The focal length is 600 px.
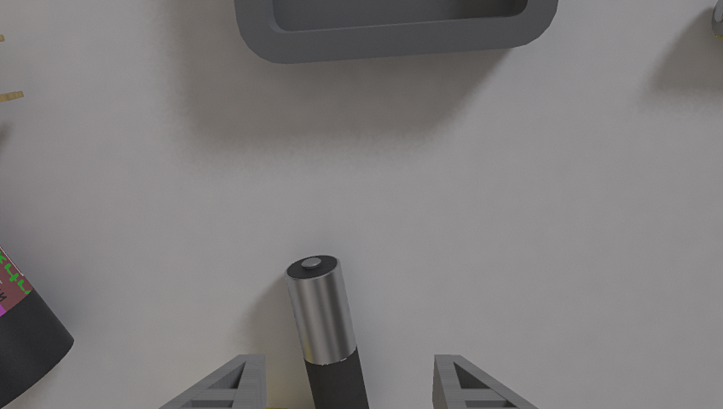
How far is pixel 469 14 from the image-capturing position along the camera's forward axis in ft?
0.442

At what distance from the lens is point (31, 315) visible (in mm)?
144

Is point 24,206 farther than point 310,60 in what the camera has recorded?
Yes

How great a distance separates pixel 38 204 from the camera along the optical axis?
6.03 inches

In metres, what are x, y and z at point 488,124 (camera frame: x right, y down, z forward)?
(0.031, -0.019, 0.146)

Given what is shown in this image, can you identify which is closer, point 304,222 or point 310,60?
point 310,60

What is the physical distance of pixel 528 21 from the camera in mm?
125

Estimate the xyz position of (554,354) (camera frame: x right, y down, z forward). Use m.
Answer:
(0.053, 0.042, 0.166)

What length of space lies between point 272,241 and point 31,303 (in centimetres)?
6.0

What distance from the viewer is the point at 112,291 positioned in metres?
0.161

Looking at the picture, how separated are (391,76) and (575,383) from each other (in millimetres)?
100

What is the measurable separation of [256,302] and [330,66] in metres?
0.066

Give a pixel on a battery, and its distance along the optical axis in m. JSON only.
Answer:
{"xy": [326, 332], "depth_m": 0.148}

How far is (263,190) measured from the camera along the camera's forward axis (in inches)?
5.96

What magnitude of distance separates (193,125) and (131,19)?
0.028 meters

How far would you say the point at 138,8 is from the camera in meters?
0.138

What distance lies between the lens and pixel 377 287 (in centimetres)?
16.0

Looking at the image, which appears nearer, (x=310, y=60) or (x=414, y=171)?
(x=310, y=60)
